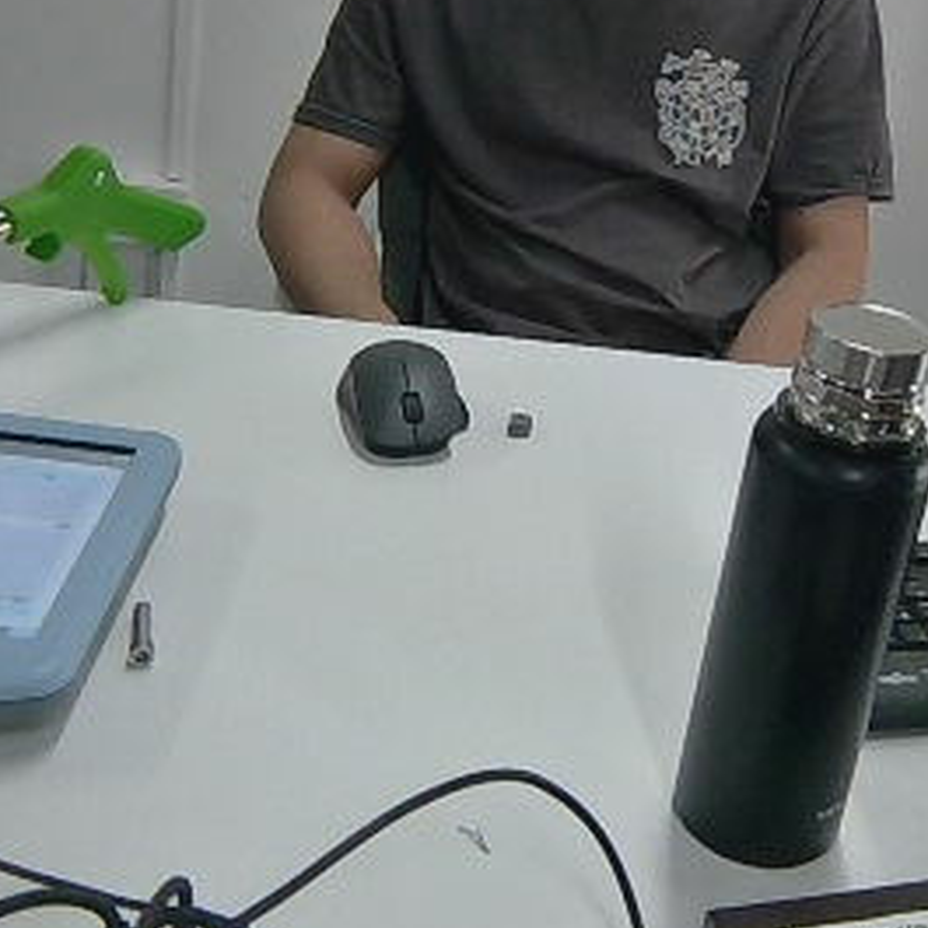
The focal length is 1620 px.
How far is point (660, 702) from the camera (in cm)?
74.1
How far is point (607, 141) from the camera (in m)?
1.39
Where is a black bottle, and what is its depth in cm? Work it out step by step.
Position in the image: (800, 586)
Edge pixels: (741, 863), (880, 306)
Size in pixels = √((880 − 741)² + (863 − 306)²) = 574 px
Physical size ≈ 23.2 cm
Distance = focal length × physical size / size in pixels = 1620 × 23.2 / 574 = 65.5 cm
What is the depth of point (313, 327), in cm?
103.9
